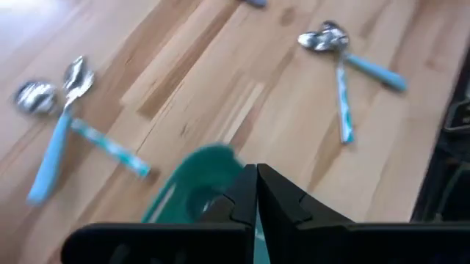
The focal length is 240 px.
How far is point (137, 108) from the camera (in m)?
0.272
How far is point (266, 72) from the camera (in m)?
0.310
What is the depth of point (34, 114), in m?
0.252
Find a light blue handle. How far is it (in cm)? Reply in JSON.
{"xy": [376, 70], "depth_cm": 33.3}
